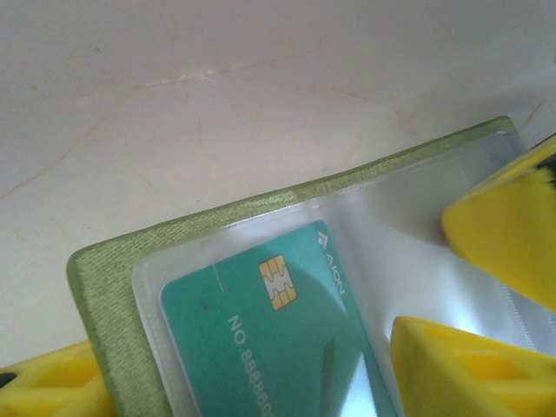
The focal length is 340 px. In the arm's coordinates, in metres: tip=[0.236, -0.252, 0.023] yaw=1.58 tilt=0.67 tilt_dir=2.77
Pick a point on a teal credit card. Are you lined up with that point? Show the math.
Teal credit card: at (265, 325)
Where the gripper would land, going straight down: (284, 335)
Error right in the picture ≈ -0.008 m
Error up in the picture ≈ 0.004 m
Picture right, in the arm's axes = (cos(yaw), sin(yaw)) = (cos(1.58), sin(1.58)) = (-0.009, 1.000)
Picture up, in the arm's axes = (-sin(yaw), cos(yaw)) = (-1.000, -0.009)
Move = error right × picture right + error up × picture up = -0.008 × (-0.009, 1.000) + 0.004 × (-1.000, -0.009) = (-0.004, -0.008) m
Target = tip + move = (0.236, -0.252) + (-0.004, -0.008) = (0.232, -0.260) m
Distance to move = √((-0.004)² + (-0.008)²) = 0.009 m
Lined up (within 0.02 m)? 0.009 < 0.02, so yes
